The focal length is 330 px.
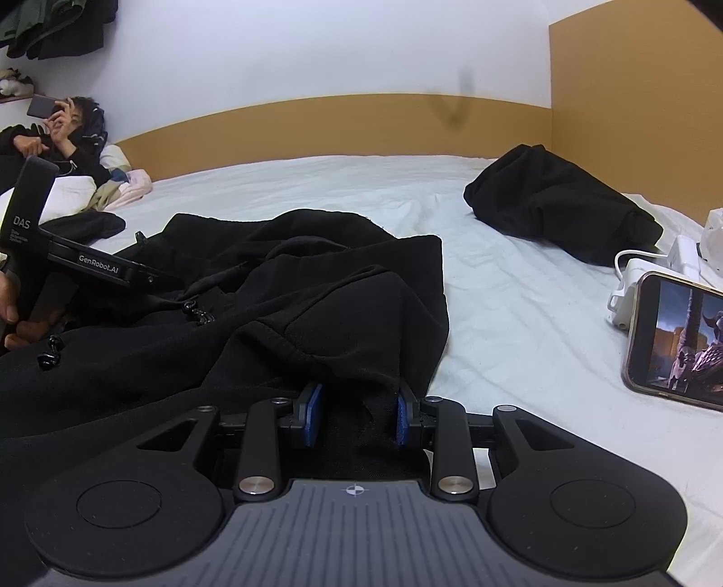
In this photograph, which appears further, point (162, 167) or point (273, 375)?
point (162, 167)

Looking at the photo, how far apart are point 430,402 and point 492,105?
1.323 m

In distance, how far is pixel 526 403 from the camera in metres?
0.157

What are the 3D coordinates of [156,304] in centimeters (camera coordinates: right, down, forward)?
(-15.7, -0.1, 22.9)

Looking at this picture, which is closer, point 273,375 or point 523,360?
point 273,375

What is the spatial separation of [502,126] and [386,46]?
540 mm

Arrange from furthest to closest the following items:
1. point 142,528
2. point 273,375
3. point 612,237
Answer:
1. point 612,237
2. point 273,375
3. point 142,528

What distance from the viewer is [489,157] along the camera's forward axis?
3.641ft

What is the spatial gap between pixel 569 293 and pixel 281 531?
0.298 m

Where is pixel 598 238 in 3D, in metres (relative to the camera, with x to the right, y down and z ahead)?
(0.271, -0.074, 0.287)

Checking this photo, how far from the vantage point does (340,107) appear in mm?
1025

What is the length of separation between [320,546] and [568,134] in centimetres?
142.3

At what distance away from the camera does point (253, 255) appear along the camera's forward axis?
247 mm

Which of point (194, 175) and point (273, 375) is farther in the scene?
point (194, 175)

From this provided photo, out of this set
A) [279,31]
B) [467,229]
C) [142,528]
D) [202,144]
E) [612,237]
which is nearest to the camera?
[142,528]

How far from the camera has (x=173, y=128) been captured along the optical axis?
101.7 cm

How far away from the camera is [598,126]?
760 mm

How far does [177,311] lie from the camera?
8.98 inches

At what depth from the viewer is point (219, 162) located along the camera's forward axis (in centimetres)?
109.5

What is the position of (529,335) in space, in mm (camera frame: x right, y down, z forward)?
(123, 21, 209)

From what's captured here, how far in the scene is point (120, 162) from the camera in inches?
40.48

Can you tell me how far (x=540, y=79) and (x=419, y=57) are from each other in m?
0.536

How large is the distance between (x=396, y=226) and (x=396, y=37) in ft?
3.315
